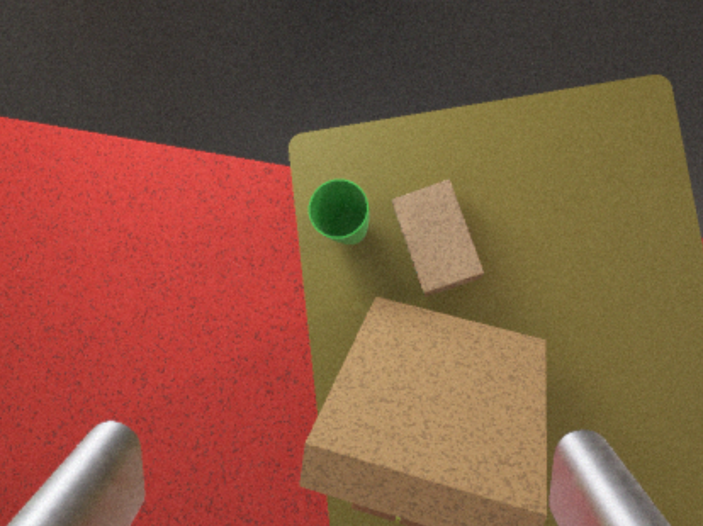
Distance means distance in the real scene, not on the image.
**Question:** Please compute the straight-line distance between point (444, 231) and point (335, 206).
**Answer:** 105 millimeters

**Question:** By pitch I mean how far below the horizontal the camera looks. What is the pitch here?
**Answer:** 78 deg

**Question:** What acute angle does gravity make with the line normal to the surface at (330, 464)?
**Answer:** 36 deg

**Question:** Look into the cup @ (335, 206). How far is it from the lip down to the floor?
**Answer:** 75 millimeters

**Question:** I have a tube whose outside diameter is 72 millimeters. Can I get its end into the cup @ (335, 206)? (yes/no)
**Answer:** No

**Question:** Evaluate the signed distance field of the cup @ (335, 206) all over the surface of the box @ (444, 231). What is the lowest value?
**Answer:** 24 millimeters

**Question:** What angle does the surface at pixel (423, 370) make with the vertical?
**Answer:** 36 deg

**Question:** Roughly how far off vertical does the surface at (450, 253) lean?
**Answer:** 90 deg

